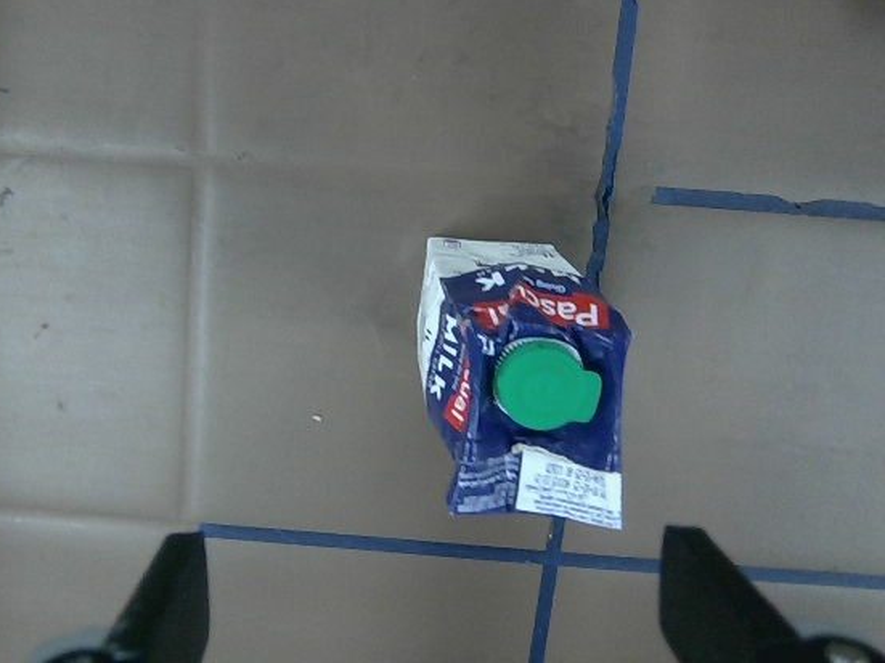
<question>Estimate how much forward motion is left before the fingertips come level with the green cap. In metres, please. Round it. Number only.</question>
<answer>0.10</answer>
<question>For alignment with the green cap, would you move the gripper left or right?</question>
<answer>right</answer>
